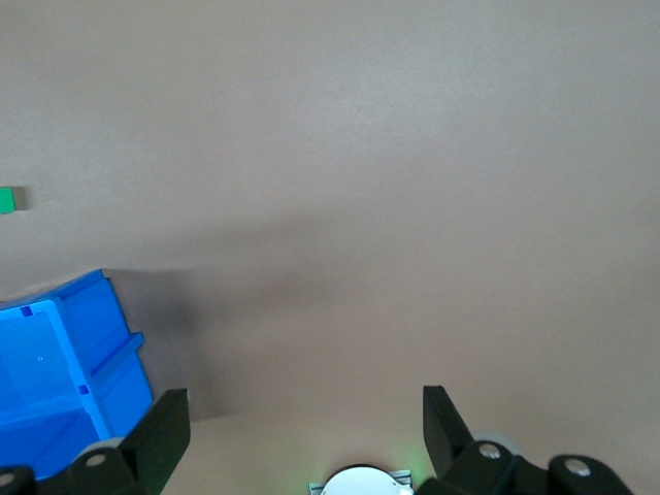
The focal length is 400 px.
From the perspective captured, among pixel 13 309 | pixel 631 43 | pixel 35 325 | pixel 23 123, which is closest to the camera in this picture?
pixel 13 309

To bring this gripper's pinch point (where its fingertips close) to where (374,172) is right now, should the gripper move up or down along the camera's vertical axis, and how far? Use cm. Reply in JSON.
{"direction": "up", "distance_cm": 17.0}

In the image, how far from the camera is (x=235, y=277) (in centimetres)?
61.8

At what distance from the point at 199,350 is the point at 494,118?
1.875 feet

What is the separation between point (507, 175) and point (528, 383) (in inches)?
13.55

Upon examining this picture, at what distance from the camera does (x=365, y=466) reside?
0.70 m

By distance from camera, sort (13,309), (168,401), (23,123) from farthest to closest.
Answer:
(23,123)
(13,309)
(168,401)

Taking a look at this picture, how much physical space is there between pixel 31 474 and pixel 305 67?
0.54 m

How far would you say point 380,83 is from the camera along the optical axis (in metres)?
0.55

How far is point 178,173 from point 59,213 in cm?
19.8

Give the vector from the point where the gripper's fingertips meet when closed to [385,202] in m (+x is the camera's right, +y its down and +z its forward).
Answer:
(0.088, -0.128, 0.424)

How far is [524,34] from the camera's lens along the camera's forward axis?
531 mm

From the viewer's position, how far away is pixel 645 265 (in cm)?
60.4

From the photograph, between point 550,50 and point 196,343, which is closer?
point 550,50

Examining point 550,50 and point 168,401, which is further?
point 550,50

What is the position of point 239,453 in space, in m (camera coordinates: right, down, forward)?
(-0.162, 0.357, 0.694)

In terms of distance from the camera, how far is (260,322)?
63.5cm

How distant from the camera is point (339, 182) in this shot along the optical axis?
1.908 feet

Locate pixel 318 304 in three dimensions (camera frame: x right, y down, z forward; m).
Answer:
(-0.023, 0.087, 0.627)

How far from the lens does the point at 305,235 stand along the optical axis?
601 millimetres

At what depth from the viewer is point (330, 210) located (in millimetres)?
592

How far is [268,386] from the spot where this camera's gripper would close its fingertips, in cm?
53.4

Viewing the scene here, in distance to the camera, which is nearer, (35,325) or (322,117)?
(322,117)

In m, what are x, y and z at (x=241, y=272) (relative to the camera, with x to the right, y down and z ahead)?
(-0.140, 0.036, 0.616)

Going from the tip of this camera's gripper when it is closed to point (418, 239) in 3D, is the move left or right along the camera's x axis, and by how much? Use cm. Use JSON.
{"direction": "right", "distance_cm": 13.9}

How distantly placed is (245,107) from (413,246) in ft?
1.03

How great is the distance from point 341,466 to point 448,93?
633mm
